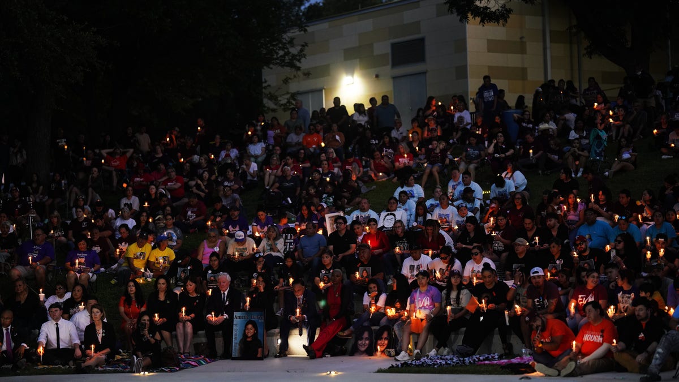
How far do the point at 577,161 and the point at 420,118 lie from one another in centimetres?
511

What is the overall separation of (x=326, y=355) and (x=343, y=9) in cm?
4182

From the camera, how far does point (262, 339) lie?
606 inches

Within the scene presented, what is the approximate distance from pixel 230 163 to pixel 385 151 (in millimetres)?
3899

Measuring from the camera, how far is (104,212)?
21.3 metres

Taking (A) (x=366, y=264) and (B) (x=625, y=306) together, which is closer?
(B) (x=625, y=306)

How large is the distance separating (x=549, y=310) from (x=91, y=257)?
29.5 feet

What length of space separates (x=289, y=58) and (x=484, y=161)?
418 inches

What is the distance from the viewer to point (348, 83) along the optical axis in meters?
32.6

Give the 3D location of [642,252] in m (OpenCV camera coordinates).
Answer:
(4.80, 0.97, 15.41)

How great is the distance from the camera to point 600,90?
26.0 m

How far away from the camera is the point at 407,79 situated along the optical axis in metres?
30.9

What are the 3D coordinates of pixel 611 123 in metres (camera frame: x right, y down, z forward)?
(6.71, -1.66, 23.95)

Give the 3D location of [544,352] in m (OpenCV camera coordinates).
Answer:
(2.69, 2.12, 12.82)

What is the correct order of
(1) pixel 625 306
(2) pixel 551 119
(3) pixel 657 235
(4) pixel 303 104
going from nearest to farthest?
(1) pixel 625 306 < (3) pixel 657 235 < (2) pixel 551 119 < (4) pixel 303 104

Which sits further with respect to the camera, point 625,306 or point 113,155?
point 113,155

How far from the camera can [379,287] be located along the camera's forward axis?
1566cm

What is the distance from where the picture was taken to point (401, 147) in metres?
23.6

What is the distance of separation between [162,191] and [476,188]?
725 centimetres

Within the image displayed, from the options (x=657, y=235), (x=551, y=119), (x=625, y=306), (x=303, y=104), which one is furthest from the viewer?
(x=303, y=104)

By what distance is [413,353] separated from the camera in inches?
562

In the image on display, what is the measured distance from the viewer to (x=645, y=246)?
1544 cm

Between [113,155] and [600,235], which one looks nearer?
[600,235]
